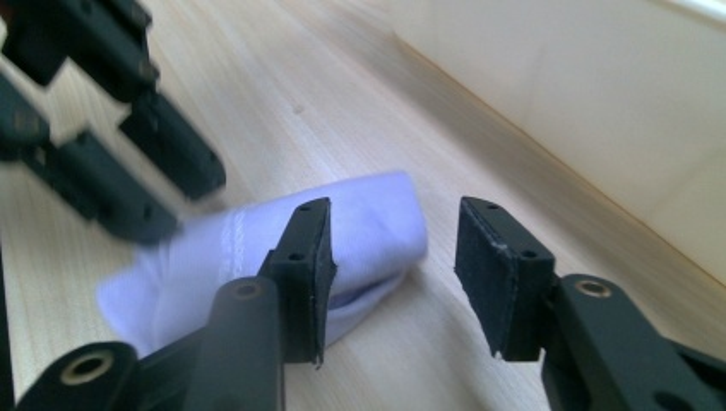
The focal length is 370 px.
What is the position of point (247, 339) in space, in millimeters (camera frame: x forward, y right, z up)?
(53, -17, -19)

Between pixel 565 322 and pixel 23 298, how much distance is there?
7.72 inches

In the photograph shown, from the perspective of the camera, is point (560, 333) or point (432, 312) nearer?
point (560, 333)

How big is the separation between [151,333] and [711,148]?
153 mm

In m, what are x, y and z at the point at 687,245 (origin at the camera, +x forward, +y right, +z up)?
(0.122, 0.107, -0.013)

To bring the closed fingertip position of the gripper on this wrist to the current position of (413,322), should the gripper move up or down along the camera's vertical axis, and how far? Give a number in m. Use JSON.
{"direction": "down", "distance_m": 0.034}

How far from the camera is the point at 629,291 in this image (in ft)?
0.406

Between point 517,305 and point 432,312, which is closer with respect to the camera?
point 517,305

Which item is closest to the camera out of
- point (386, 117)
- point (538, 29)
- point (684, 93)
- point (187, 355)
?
point (187, 355)

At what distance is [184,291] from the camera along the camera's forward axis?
0.318 feet

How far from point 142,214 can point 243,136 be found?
0.270ft

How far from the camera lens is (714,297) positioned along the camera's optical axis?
119 mm

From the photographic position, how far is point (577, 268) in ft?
0.427

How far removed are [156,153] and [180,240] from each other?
0.038 meters

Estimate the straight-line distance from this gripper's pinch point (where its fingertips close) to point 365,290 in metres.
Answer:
0.022

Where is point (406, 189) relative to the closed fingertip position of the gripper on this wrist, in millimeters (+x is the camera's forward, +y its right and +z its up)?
(2, 5, 11)

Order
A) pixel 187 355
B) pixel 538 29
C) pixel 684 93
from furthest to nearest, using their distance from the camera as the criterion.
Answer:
pixel 538 29 → pixel 684 93 → pixel 187 355

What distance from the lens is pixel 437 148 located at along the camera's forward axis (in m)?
0.166

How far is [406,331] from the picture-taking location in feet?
0.416

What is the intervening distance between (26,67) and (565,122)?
0.650ft

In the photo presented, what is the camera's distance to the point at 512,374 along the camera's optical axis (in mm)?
116

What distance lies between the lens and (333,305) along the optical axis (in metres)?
0.105

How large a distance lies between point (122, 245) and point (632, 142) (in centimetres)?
19.7

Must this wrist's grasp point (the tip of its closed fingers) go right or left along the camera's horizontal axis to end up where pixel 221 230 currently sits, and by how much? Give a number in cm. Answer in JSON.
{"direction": "left", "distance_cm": 5.3}

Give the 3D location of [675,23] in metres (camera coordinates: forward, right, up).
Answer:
(0.088, 0.074, 0.043)

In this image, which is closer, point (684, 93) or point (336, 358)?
point (684, 93)

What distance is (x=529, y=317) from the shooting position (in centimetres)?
7.2
